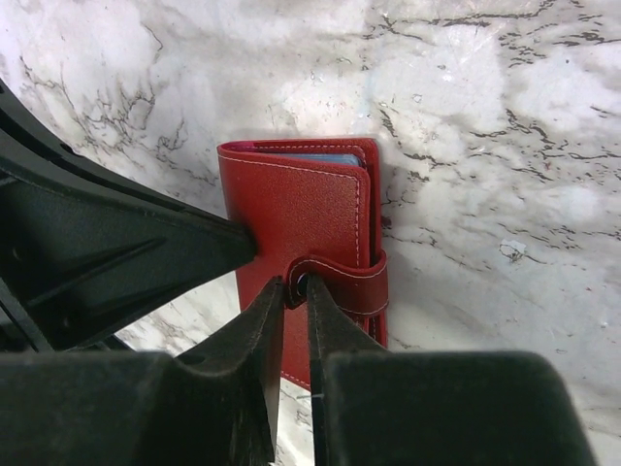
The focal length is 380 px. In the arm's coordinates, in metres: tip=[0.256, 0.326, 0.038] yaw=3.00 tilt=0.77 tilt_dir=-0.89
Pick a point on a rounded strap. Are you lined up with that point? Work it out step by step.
Rounded strap: pixel (349, 282)
Where the gripper would land, going straight down: (301, 283)
Gap right in the picture ≈ 0.021 m
Gap up in the picture ≈ 0.007 m
Picture right, in the arm's axes = (cos(yaw), sin(yaw)) = (cos(3.00), sin(3.00)) = (-0.990, 0.141)
Picture up, in the arm's axes = (-sin(yaw), cos(yaw)) = (-0.141, -0.990)
Move = gap right × picture right + gap up × picture up = 0.021 × (-0.990, 0.141) + 0.007 × (-0.141, -0.990) = (-0.022, -0.004) m
New position = tip + move = (0.256, 0.326) + (-0.022, -0.004) = (0.234, 0.322) m
Length of the move = √((-0.022)² + (-0.004)²) = 0.022 m
Lined up (within 0.02 m)? 0.022 ≥ 0.02, so no
